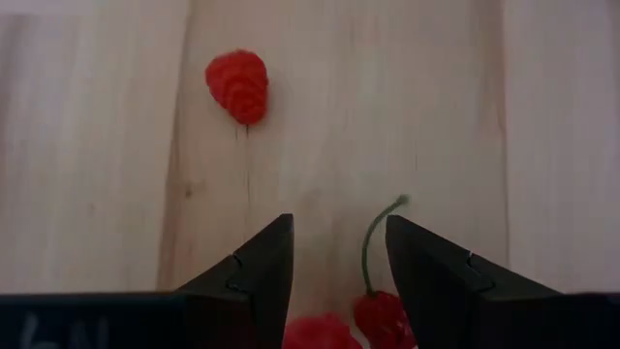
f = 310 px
To be level with the raspberry, the gripper must still advance 26 mm.
To line up with the raspberry, the gripper must shift left.
Before approaching the cherry, the arm must first move 17 mm to the right and 33 mm down.
